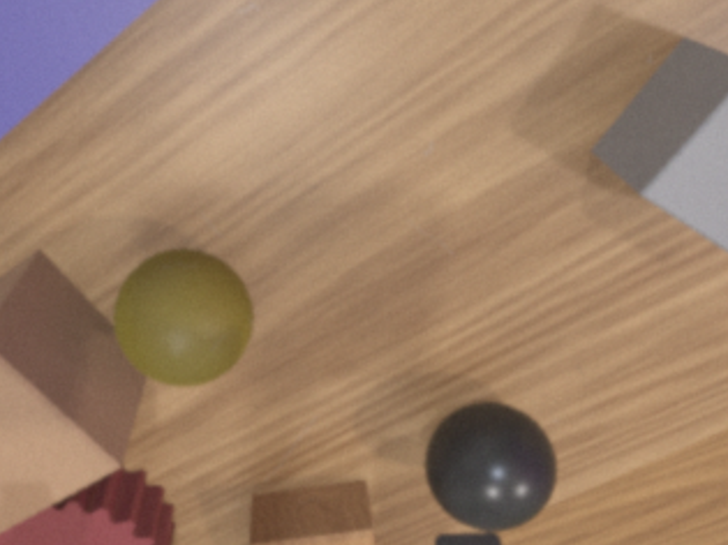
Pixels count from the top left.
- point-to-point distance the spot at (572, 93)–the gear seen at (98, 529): 6.3 inches
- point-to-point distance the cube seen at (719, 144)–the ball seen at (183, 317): 4.2 inches
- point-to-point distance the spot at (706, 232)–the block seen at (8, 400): 5.6 inches
